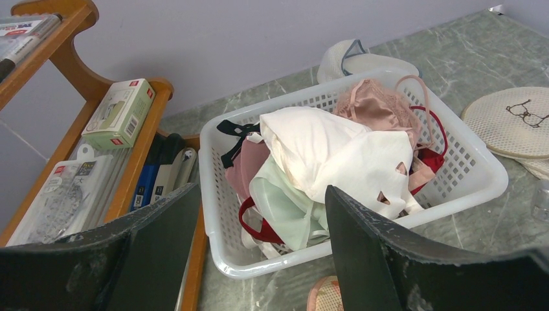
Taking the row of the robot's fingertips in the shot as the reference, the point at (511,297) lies below it.
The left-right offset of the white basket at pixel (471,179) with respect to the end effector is 249 millimetres to the right.
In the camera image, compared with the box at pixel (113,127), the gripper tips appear lower.
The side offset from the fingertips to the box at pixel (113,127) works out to 201 millimetres to the left.
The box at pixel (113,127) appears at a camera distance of 356 millimetres.
